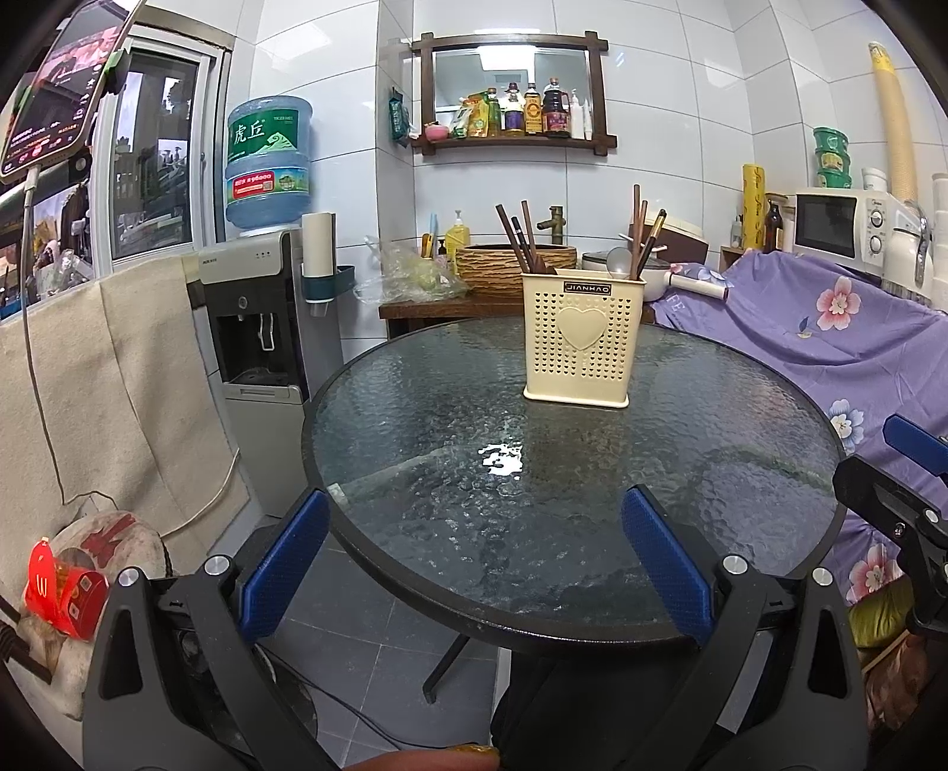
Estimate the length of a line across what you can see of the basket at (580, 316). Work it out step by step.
Real size: about 13.0 cm
Opposite edges: (525, 331), (636, 343)
Size in pixels = sqrt((636 - 525)^2 + (343 - 331)^2) = 112 px
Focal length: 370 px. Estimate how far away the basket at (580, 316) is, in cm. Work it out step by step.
Distance from the camera = focal length * real size / size in pixels = 370 * 13.0 / 112 = 42.9 cm
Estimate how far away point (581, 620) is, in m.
0.181
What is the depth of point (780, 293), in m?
0.809
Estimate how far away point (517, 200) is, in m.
1.274
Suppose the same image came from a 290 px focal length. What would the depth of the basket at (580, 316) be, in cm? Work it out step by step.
Distance from the camera = focal length * real size / size in pixels = 290 * 13.0 / 112 = 33.7 cm
